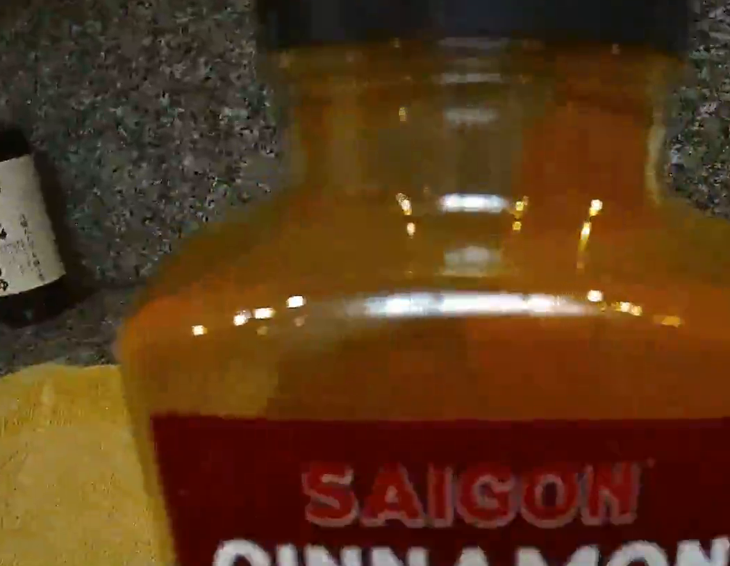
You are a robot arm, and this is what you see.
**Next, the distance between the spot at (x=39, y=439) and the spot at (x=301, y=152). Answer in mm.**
316 mm

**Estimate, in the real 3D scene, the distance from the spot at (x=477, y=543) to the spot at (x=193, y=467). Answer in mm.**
31 mm

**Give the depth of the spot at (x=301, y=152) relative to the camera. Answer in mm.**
83 mm

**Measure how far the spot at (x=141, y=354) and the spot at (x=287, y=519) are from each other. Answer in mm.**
23 mm

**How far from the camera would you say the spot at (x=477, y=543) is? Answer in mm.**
67 mm

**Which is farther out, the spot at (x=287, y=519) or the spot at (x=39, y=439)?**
the spot at (x=39, y=439)

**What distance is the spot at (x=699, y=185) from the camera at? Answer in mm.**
518 mm

